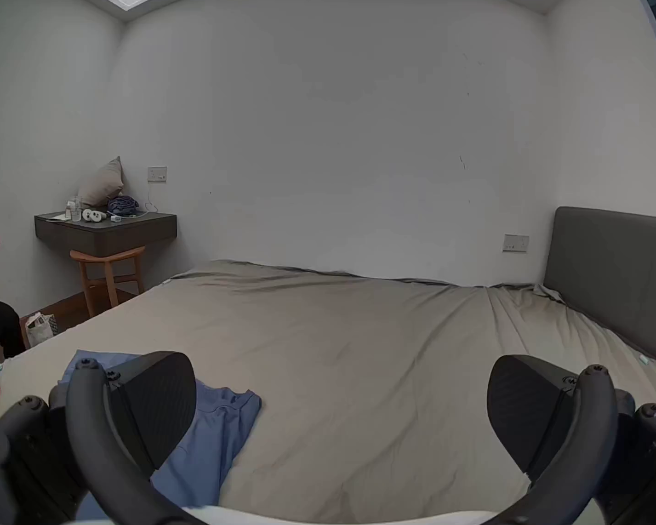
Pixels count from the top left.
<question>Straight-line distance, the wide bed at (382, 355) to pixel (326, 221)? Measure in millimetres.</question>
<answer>802</answer>
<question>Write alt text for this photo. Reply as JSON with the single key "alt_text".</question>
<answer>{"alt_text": "A bedroom seen from between two black gripper fingers, with a blue garment on a beige-covered bed and plain pale walls behind."}</answer>
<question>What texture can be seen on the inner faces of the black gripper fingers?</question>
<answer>Fine parallel ridges</answer>
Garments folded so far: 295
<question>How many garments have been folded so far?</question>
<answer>So far, 295 garments have been folded.</answer>
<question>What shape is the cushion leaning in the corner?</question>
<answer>Roughly square, with a corner pointing up</answer>
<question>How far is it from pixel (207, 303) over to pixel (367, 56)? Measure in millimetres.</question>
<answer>1399</answer>
